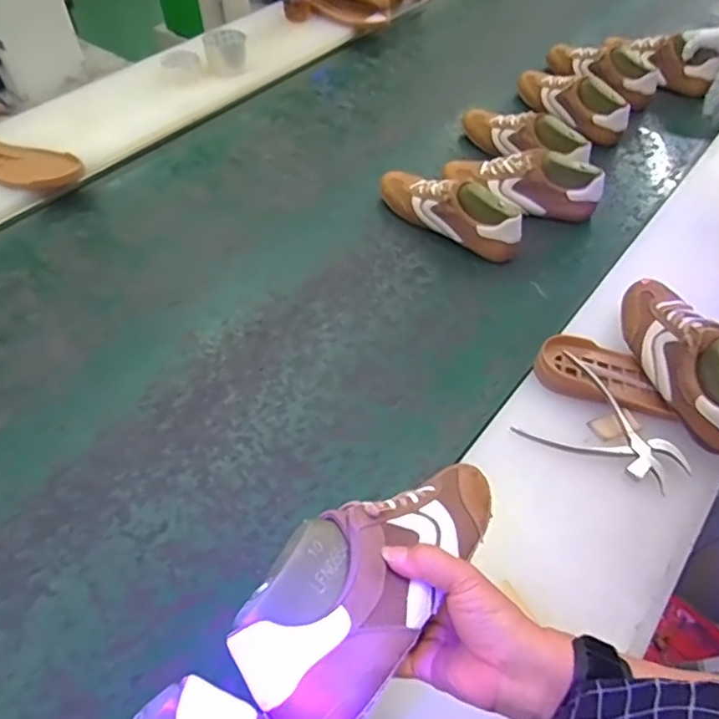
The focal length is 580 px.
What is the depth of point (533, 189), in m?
0.997
